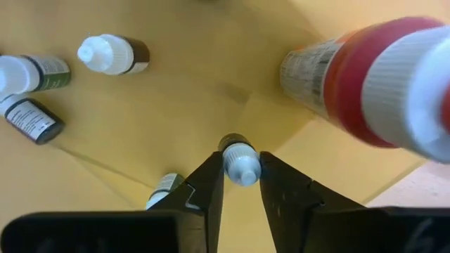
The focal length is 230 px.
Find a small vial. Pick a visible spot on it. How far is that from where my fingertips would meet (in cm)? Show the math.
Where the fingertips would meet: at (245, 163), depth ≈ 10.9 cm
Small vial: at (171, 181), depth ≈ 14.6 cm
Ahead = object depth − fingertip depth = 14.6 − 10.9 = 3.7 cm
Right of the fingertips ≈ -4.4 cm
Down from the fingertips ≈ 1.8 cm
Total distance = √(ahead² + right² + down²) = √(3.7² + (-4.4)² + 1.8²) = 6.0 cm
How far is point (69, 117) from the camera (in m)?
0.149
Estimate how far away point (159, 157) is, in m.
0.153
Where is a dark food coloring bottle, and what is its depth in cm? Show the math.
Location: (33, 73)
Edges: (35, 56), (35, 91)
Span in the image = 91 − 56 = 35 px
Actual span ≈ 1.8 cm
Distance from the camera = focal length × actual span / span in the image = 230 × 1.8 / 35 = 11.8 cm
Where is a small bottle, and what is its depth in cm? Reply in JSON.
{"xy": [114, 55], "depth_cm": 9.6}
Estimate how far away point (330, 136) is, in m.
0.144
